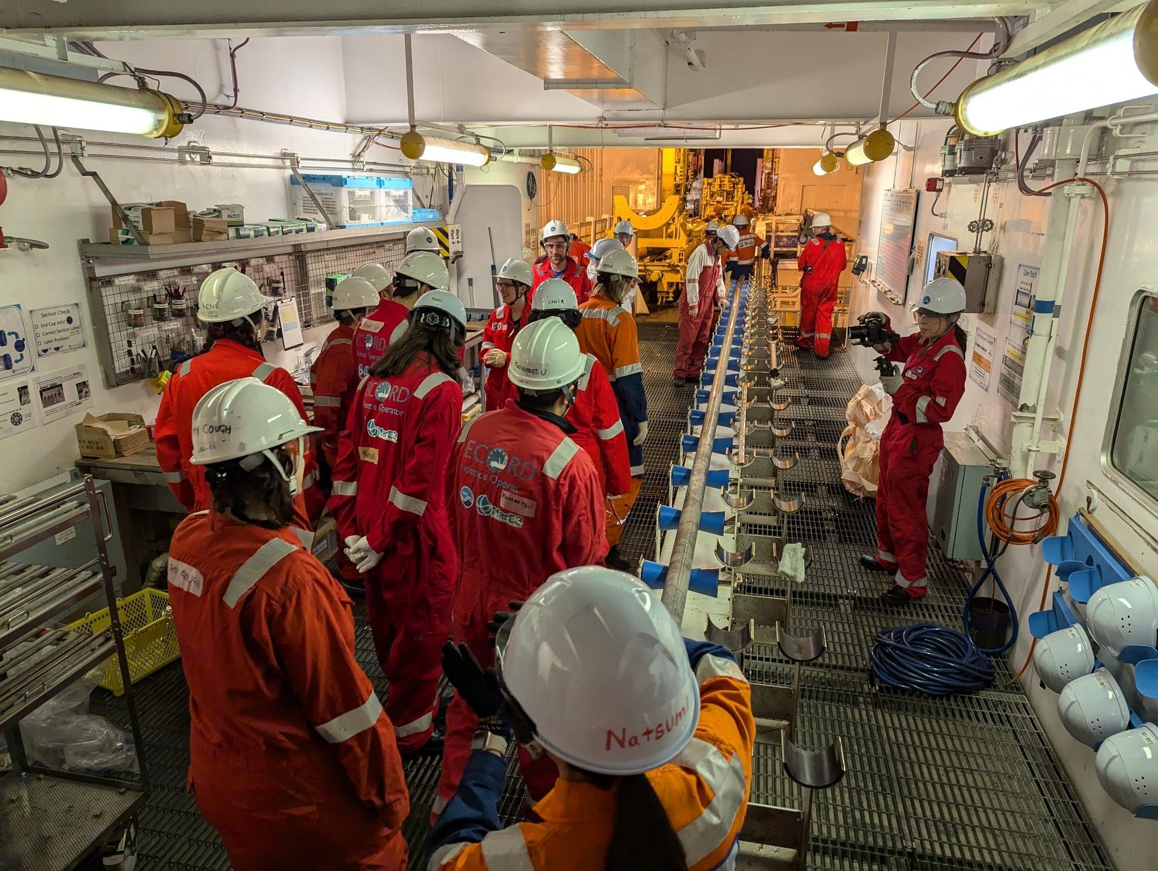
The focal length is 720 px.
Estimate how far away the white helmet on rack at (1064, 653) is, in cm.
286.3
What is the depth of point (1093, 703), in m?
2.576
